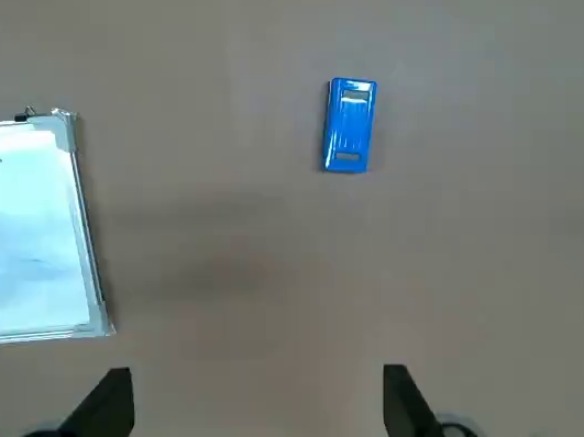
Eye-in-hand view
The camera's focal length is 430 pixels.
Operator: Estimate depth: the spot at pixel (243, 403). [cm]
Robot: 61 centimetres
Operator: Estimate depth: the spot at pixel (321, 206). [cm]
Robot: 56 centimetres
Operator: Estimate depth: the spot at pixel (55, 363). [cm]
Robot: 59 centimetres
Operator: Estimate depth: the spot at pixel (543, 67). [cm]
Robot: 52 centimetres
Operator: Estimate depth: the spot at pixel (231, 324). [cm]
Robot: 59 centimetres
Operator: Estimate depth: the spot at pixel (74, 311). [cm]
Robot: 57 centimetres
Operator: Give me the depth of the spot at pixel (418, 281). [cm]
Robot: 58 centimetres
